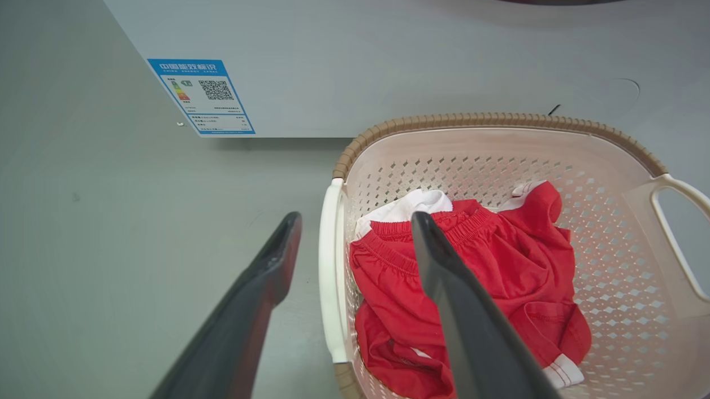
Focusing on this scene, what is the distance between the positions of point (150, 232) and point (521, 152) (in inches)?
16.41

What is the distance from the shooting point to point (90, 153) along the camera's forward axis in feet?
1.189

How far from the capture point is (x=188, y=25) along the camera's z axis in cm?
21.0

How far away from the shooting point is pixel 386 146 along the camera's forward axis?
0.231m

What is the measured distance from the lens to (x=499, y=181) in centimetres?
29.8

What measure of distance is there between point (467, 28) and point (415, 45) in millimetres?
43

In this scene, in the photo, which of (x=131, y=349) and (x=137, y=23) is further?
(x=131, y=349)

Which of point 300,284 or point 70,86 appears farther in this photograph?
point 70,86

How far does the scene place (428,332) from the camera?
0.249 metres

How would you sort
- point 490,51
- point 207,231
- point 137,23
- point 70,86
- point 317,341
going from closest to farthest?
point 137,23 → point 490,51 → point 317,341 → point 207,231 → point 70,86

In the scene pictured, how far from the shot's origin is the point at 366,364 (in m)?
0.229

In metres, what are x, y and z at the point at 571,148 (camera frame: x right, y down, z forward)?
(0.203, -0.048, 0.252)

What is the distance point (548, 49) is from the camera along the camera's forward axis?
0.808ft

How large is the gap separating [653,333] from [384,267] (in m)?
0.240

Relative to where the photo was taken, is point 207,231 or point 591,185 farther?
point 207,231

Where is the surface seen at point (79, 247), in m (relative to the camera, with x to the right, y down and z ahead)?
(-0.323, 0.056, 0.306)

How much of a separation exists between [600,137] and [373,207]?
0.216 meters

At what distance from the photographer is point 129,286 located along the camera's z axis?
0.293 metres

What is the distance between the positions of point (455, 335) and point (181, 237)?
0.341m

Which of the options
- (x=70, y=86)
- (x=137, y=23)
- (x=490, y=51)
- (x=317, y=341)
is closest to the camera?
(x=137, y=23)

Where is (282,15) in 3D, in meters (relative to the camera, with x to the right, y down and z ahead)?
(-0.054, -0.139, 0.209)

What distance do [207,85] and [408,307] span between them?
11.10 inches

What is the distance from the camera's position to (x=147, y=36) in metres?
0.216
